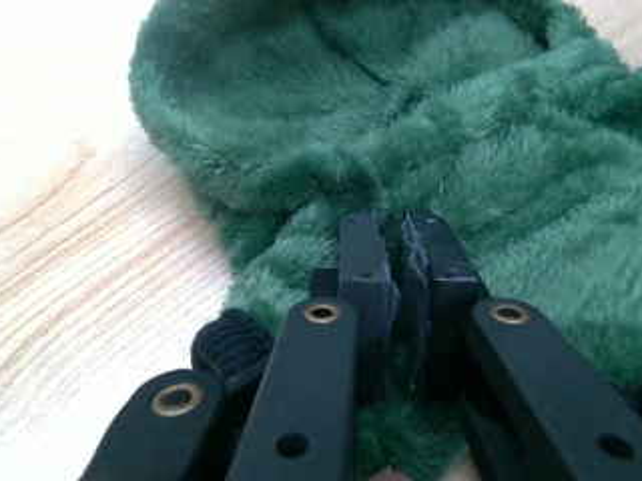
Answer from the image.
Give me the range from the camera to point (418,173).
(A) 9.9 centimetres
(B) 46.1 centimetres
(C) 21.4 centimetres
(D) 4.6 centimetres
(A) 9.9 centimetres
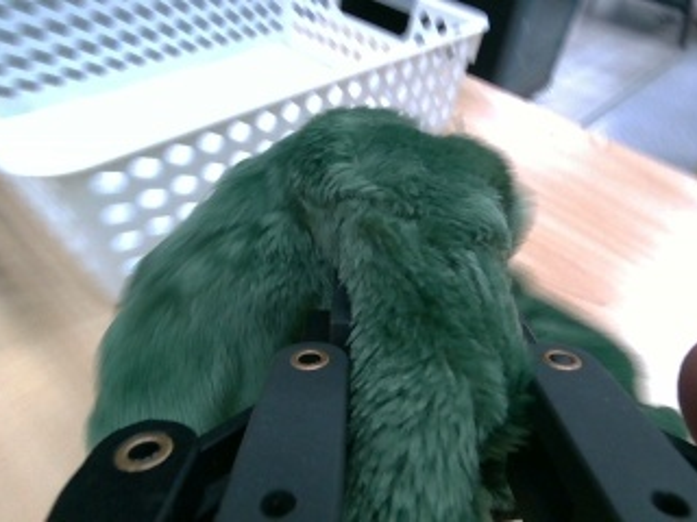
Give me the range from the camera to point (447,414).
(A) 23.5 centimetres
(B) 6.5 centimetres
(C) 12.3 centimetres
(B) 6.5 centimetres
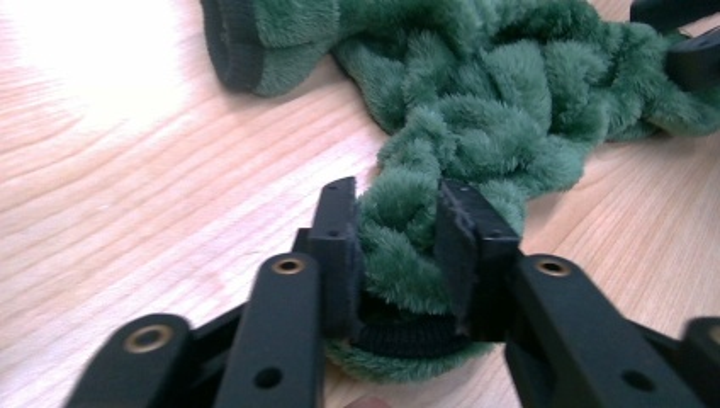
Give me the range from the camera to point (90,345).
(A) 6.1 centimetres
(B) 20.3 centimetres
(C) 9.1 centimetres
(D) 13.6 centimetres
(C) 9.1 centimetres
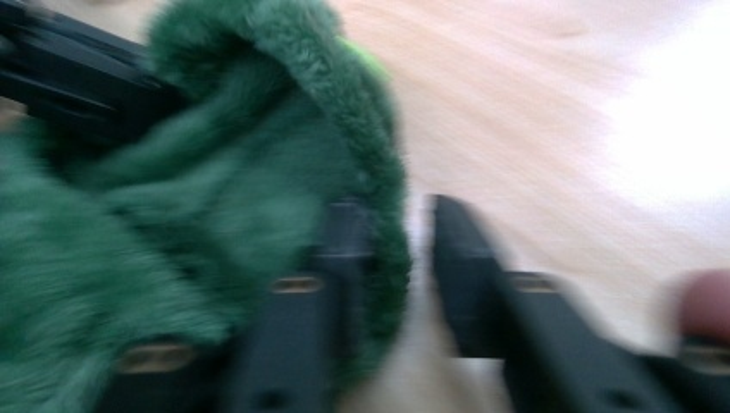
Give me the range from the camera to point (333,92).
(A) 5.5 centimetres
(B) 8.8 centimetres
(B) 8.8 centimetres
